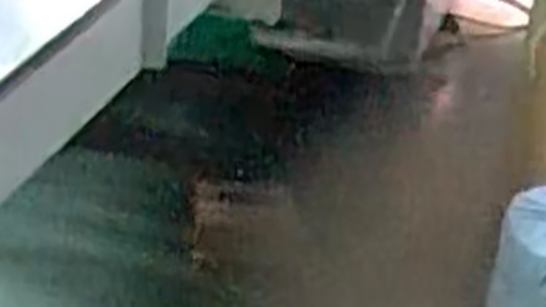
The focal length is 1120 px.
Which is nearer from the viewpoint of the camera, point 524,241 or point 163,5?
point 163,5

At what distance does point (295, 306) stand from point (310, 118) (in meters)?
0.355

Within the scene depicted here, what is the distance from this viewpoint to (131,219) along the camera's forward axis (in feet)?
7.113

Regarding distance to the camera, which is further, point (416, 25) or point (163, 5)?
point (416, 25)

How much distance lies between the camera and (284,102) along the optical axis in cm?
208.6

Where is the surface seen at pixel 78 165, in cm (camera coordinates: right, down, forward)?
(-38.2, 2.3, 217.7)

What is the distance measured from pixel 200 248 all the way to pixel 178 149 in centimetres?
20.0

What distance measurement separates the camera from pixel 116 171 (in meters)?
2.185

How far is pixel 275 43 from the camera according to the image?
6.899 ft

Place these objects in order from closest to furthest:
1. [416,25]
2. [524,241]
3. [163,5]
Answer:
[163,5]
[524,241]
[416,25]

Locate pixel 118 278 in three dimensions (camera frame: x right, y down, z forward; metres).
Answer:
(-0.292, 0.236, 2.092)

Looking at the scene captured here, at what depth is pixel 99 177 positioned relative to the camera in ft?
7.123

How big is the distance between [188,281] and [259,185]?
233 mm

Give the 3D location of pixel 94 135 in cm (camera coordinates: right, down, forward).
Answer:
(-35.5, -3.5, 220.6)

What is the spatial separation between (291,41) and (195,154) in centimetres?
30.1

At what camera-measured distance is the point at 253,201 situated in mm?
2183

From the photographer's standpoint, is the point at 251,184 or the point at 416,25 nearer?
the point at 251,184

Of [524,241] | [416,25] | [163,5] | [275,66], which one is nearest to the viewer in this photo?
[163,5]

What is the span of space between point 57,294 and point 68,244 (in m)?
0.115

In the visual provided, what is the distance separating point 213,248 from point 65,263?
292 mm

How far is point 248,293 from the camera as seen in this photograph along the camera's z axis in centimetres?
214.4

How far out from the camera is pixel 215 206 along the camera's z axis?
86.23 inches

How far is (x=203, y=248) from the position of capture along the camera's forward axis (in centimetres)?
218.4
